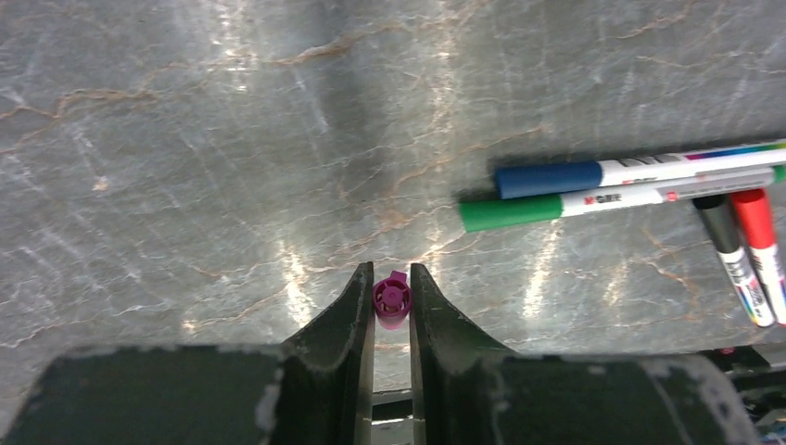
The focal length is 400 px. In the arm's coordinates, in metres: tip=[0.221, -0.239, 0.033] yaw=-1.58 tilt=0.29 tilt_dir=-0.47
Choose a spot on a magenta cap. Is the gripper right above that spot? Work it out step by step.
Magenta cap: pixel (391, 289)
Spot straight below the gripper: (386, 232)
Offset right in the picture ~ -0.003 m
Offset up in the picture ~ 0.010 m (as if seen from straight overhead; perspective puts the point's pixel below the landing spot)
Picture right, in the arm's axes = (cos(yaw), sin(yaw)) = (cos(-1.58), sin(-1.58)) = (-0.009, -1.000)
Picture up, in the arm's axes = (-sin(yaw), cos(yaw)) = (1.000, -0.009)
Move = offset right * picture right + offset up * picture up = -0.003 * (-0.009, -1.000) + 0.010 * (1.000, -0.009) = (0.010, 0.003) m
Goal = tip + move = (0.221, -0.239) + (0.010, 0.003) = (0.231, -0.236) m
Distance to move = sqrt(0.010**2 + 0.003**2) = 0.010 m
Lined up (within 0.02 m)? 0.010 < 0.02, so yes
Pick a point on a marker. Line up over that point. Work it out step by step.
Marker: pixel (568, 176)
Spot straight below the gripper: (386, 232)
Offset right in the picture ~ 0.069 m
Offset up in the picture ~ 0.029 m
Picture right, in the arm's axes = (cos(yaw), sin(yaw)) = (cos(-1.58), sin(-1.58)) = (-0.009, -1.000)
Picture up, in the arm's axes = (-sin(yaw), cos(yaw)) = (1.000, -0.009)
Move = offset right * picture right + offset up * picture up = 0.069 * (-0.009, -1.000) + 0.029 * (1.000, -0.009) = (0.028, -0.069) m
Goal = tip + move = (0.221, -0.239) + (0.028, -0.069) = (0.249, -0.308) m
Distance to move = sqrt(0.028**2 + (-0.069)**2) = 0.074 m
Lined up before moving (within 0.02 m)? 0.074 >= 0.02, so no
